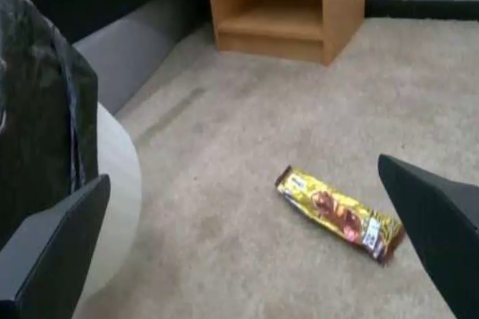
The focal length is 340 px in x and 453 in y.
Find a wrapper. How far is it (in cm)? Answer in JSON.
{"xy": [339, 213], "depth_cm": 53.0}
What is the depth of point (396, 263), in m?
0.47
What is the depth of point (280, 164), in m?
0.67
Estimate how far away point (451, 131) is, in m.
0.64
